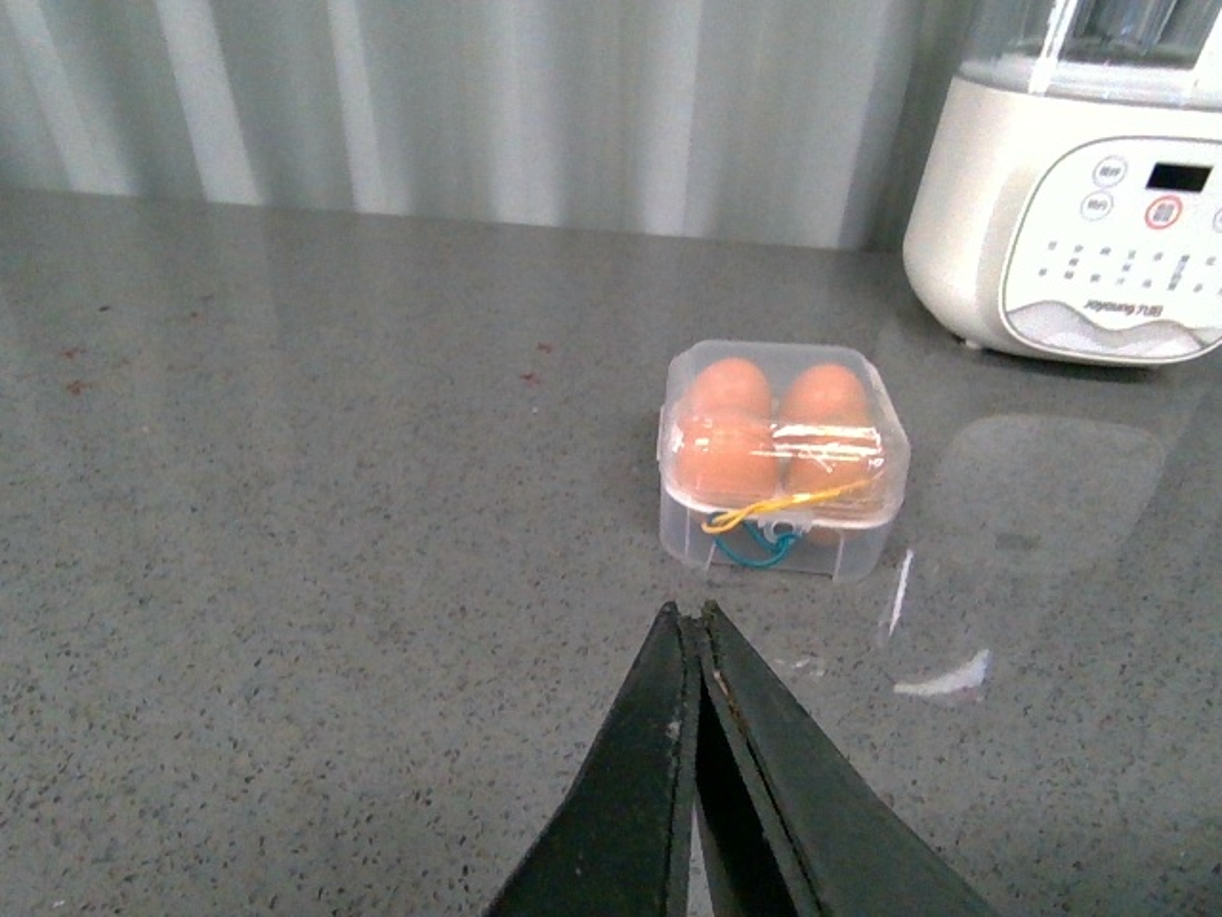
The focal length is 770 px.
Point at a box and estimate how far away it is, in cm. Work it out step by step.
Location: (783, 444)
Edge pixels: (657, 446), (906, 470)
Apparent size = sqrt((906 - 657)^2 + (470 - 446)^2) = 250 px
True size: about 10.0 cm
Depth = focal length * true size / apparent size = 770 * 10.0 / 250 = 30.8 cm
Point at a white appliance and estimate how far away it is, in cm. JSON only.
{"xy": [1062, 239], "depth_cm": 45.5}
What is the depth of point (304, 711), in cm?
25.3
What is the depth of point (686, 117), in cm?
69.6
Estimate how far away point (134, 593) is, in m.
0.296
